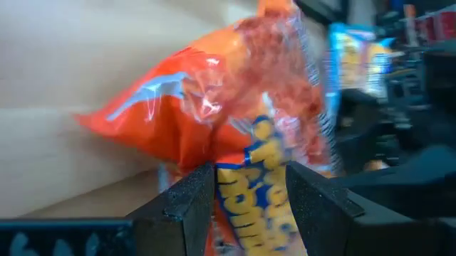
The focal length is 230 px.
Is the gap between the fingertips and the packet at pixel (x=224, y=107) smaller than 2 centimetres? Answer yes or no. No.
